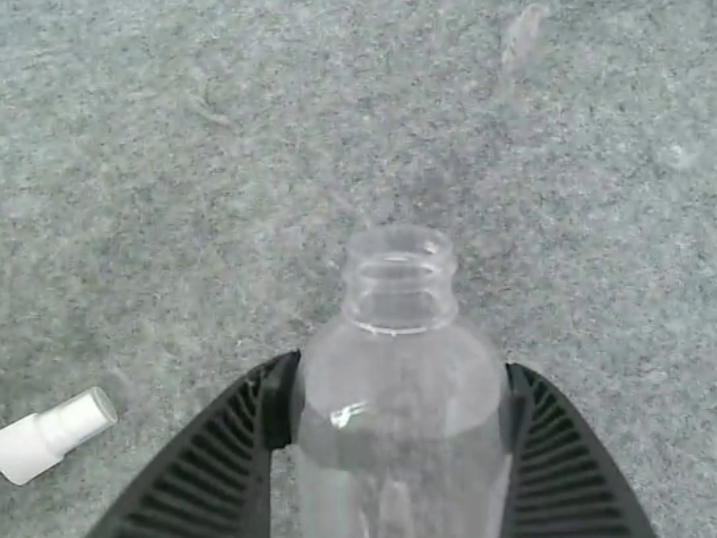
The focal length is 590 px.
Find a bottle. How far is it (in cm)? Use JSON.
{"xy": [401, 393], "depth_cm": 12.1}
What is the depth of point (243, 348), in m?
0.264
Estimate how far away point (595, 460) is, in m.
0.098
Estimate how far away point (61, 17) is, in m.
0.341
